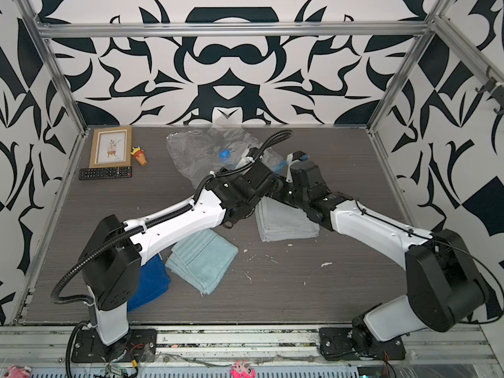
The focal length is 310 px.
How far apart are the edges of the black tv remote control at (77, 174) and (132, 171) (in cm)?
18.2
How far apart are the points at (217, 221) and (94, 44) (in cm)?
76.0
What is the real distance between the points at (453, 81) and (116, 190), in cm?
108.4
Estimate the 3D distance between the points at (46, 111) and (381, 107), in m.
1.21
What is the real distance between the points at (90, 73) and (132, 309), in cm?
77.5
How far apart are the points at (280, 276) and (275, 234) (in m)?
0.12
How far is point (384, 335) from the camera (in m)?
0.62
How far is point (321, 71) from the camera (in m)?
1.09
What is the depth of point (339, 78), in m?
1.11
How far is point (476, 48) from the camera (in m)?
0.79
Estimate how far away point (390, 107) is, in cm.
115.9
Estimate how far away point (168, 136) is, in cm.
116.7
